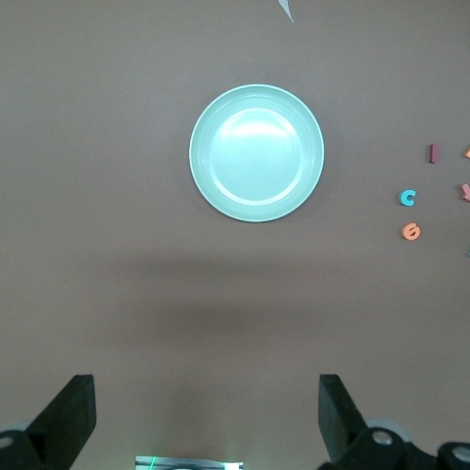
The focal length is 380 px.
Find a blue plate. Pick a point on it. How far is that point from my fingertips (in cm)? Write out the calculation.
Where the fingertips would meet: at (208, 382), depth ≈ 16.4 cm
Blue plate: at (256, 142), depth ≈ 56.7 cm
Ahead = object depth − fingertip depth = 56.7 − 16.4 = 40.3 cm
Right of the fingertips ≈ 4.6 cm
Down from the fingertips ≈ -20.7 cm
Distance = √(ahead² + right² + down²) = √(40.3² + 4.6² + (-20.7)²) = 45.5 cm
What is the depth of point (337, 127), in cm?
57.1
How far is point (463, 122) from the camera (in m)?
0.569
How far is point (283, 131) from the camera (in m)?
0.564
